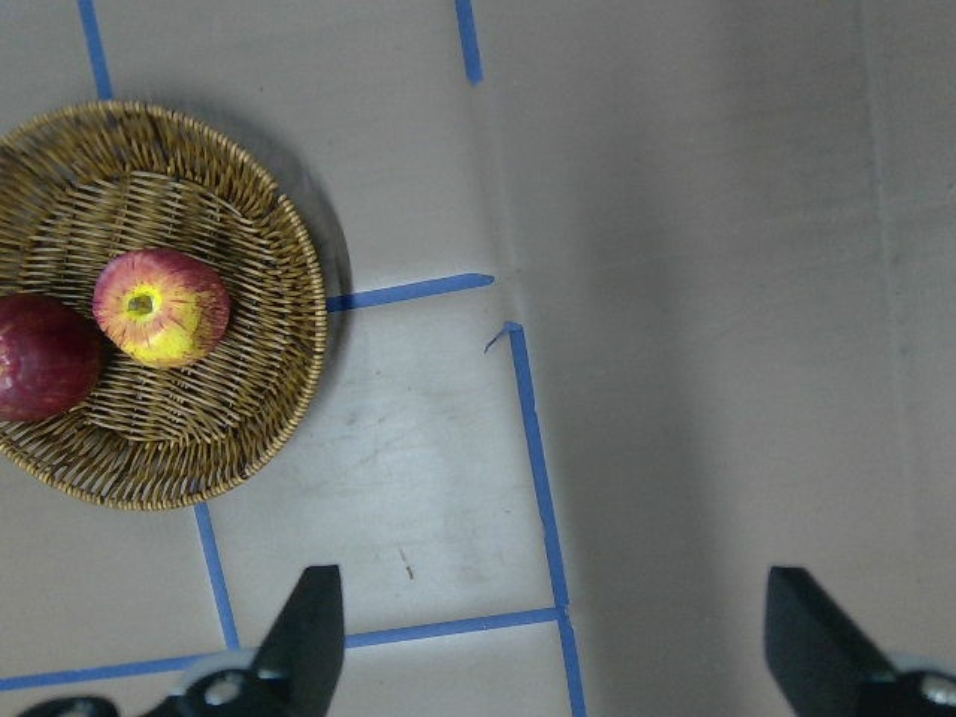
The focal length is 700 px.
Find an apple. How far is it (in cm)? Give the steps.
Pixel: (160, 302)
Opposite edges: (134, 358), (186, 254)
Span in pixels = √((186 − 134)² + (358 − 254)²) = 116 px
True span ≈ 6.9 cm
Distance = focal length × true span ÷ span in pixels = 700 × 6.9 ÷ 116 = 41.6 cm
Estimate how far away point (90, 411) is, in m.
0.470
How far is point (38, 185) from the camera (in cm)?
44.1
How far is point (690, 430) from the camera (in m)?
0.464
